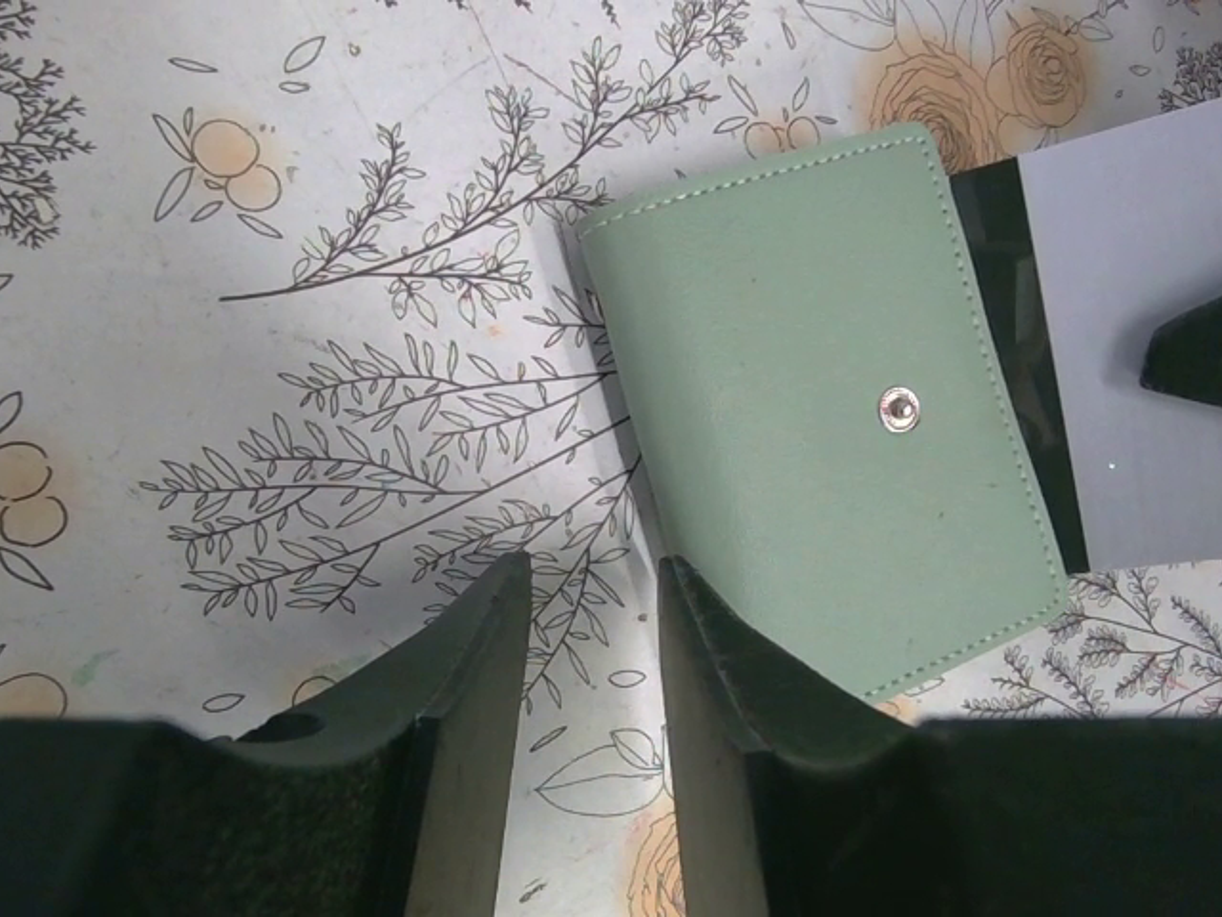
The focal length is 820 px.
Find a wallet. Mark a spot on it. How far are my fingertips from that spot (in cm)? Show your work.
Where the fingertips would meet: at (595, 571), depth ≈ 14.9 cm
Wallet: at (848, 497), depth ≈ 15.4 cm
Forward = object depth - fingertip depth = 15.4 - 14.9 = 0.5 cm
Right of the fingertips ≈ 4.8 cm
Down from the fingertips ≈ -1.3 cm
Straight-line distance = √(forward² + right² + down²) = √(0.5² + 4.8² + (-1.3)²) = 5.0 cm
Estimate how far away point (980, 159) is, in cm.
19.5
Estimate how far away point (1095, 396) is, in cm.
16.1
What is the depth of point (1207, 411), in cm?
15.6
